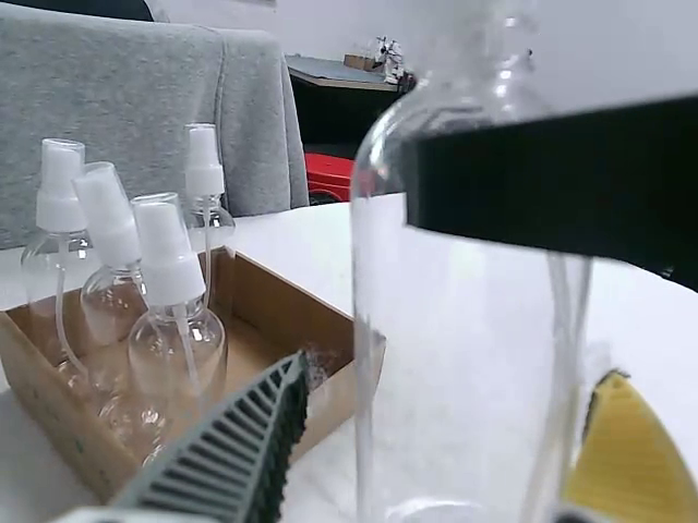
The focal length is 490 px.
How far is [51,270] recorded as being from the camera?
0.25m

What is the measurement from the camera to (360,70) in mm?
1981

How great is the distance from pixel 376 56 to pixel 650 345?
1.79 m

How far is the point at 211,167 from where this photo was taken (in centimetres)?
29.5

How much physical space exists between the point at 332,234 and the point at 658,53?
1.75 metres

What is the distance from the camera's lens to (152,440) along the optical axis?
0.754 ft

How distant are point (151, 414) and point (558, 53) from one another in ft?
7.08

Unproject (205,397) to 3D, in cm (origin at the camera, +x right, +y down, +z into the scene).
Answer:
(-6.5, 6.1, 22.1)

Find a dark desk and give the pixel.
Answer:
(327, 74)

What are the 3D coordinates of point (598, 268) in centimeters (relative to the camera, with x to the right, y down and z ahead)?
(28.4, 0.8, 56.7)

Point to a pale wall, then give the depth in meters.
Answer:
(327, 22), 2.079 meters

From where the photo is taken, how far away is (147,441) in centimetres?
23.0

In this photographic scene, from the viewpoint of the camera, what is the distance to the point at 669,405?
0.36 m

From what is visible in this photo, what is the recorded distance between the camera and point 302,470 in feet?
0.87

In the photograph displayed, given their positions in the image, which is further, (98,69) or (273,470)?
(98,69)

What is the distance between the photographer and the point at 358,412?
0.985ft

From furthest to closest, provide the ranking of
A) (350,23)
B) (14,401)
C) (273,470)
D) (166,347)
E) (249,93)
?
(350,23)
(249,93)
(14,401)
(166,347)
(273,470)

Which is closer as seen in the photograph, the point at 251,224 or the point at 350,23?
the point at 251,224

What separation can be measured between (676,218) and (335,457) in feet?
0.83
